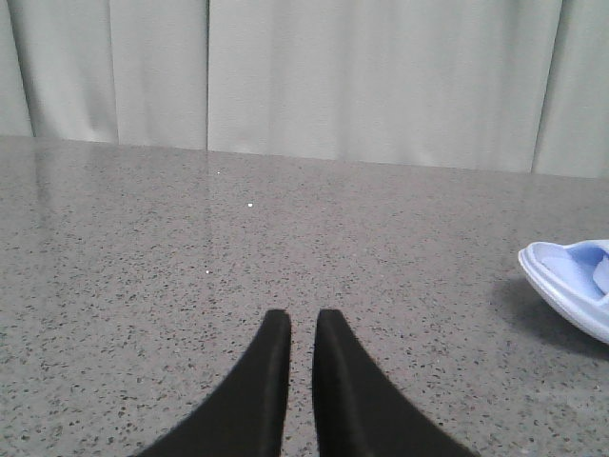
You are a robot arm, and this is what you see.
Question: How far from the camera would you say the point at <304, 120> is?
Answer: Somewhere near 62 cm.

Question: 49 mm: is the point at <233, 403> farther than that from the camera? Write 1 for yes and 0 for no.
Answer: 1

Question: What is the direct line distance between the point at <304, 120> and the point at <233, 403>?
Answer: It's about 57 cm.

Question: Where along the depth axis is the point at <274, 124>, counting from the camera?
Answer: It's roughly 62 cm from the lens.

